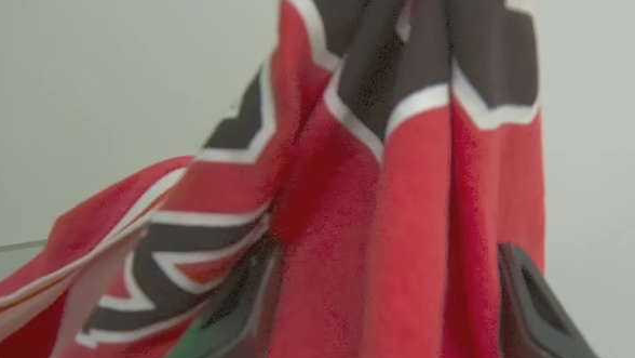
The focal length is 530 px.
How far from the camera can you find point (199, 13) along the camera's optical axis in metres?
0.620

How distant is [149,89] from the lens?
645 mm

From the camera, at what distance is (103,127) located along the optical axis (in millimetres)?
646

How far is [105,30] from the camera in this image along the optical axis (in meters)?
0.631

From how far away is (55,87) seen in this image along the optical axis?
0.641m

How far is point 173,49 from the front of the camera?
0.632m

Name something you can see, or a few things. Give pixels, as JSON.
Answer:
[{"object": "jersey", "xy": [394, 354]}]

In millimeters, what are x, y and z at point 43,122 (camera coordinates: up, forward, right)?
(62, 649, -309)

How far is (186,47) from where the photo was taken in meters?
0.633

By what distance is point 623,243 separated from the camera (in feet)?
1.760
